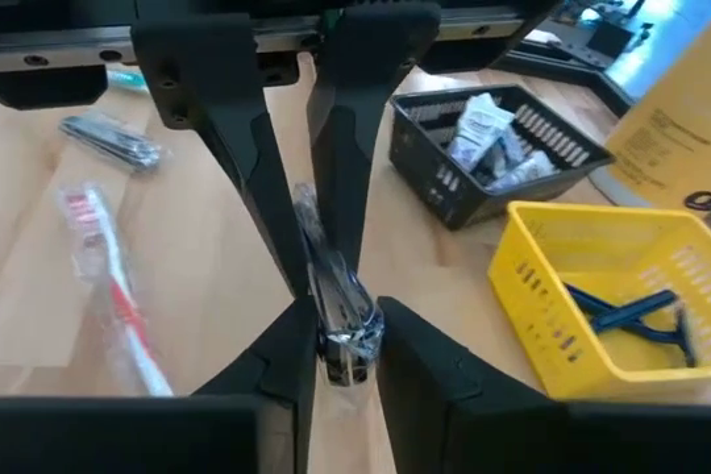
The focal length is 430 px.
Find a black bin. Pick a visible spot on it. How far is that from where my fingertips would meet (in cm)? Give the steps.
Where the fingertips would meet: at (353, 313), depth ~ 10.9 cm
Black bin: at (448, 188), depth ~ 29.6 cm
Forward = object depth - fingertip depth = 29.6 - 10.9 = 18.7 cm
Right of the fingertips ~ 8.4 cm
Down from the fingertips ~ -5.4 cm
Distance = sqrt(forward**2 + right**2 + down**2) = sqrt(18.7**2 + 8.4**2 + (-5.4)**2) = 21.2 cm
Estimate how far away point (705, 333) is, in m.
0.272
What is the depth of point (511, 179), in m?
0.318
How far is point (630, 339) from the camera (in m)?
0.277
